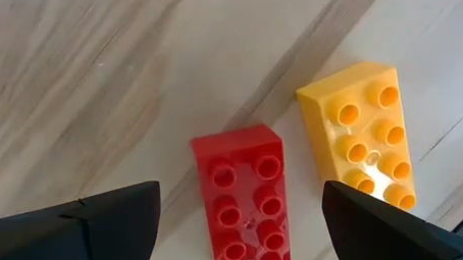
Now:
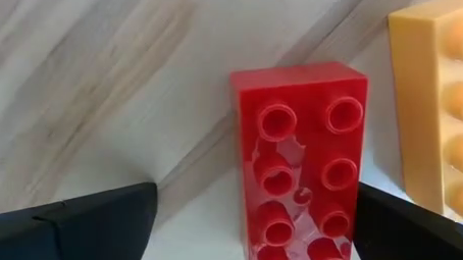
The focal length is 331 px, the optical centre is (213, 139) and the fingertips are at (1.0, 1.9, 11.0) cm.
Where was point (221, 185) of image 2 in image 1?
[192, 220]
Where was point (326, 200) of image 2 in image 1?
[266, 225]
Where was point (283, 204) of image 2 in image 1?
[236, 231]
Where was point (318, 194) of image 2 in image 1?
[260, 221]
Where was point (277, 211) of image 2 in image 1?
[232, 236]
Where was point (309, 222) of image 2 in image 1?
[256, 242]
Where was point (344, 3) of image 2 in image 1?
[266, 84]
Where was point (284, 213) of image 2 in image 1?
[237, 237]
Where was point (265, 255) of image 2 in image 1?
out of view
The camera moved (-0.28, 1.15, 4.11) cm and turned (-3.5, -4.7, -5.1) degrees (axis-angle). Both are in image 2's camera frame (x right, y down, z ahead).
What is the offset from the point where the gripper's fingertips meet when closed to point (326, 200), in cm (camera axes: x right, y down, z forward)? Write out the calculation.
Match in image 1: (266, 225)
Lens distortion: small
Without the rotation = (266, 225) rotated by (3.5, 4.7, 5.1) degrees = (286, 210)
Shift in x = 286 - 326 = -40 px
Pixels from centre = 286 - 213 = 73 px
Depth = (focal length * move right - pixels from centre * move ahead) / shift = (331 * (-0.28) - 73 * 4.11) / (-40) = (-92.68 - 300.03) / (-40) = -392.71 / (-40) = 9.8 cm
Right of the camera = (x - centre x) * depth / focal length = (326 - 213) * 9.8 / 331 = 3.3 cm
Down from the camera = (y - centre y) * depth / focal length = (200 - 139) * 9.8 / 331 = 1.8 cm
From the fingertips = (right, down, depth) - fingertips = (3.3, 1.8, 9.8) - (1.0, 1.9, 11.0) = (2.3, -0.1, -1.2) cm
Would the fingertips close on that exact spot? maybe
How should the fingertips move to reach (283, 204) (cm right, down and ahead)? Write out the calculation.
Match in image 1: (236, 231)
Lens distortion: small
Without the rotation = (236, 231) rotated by (3.5, 4.7, 5.1) degrees = (256, 213)
Shift in x = 256 - 283 = -27 px
Pixels from centre = 256 - 213 = 43 px
Depth = (focal length * move right - pixels from centre * move ahead) / shift = (331 * (-0.28) - 43 * 4.11) / (-27) = (-92.68 - 176.73) / (-27) = -269.41 / (-27) = 10.0 cm
Right of the camera = (x - centre x) * depth / focal length = (283 - 213) * 10.0 / 331 = 2.1 cm
Down from the camera = (y - centre y) * depth / focal length = (204 - 139) * 10.0 / 331 = 2.0 cm
From the fingertips = (right, down, depth) - fingertips = (2.1, 2.0, 10.0) - (1.0, 1.9, 11.0) = (1.1, 0.1, -1.0) cm
Would the fingertips close on that exact spot? yes
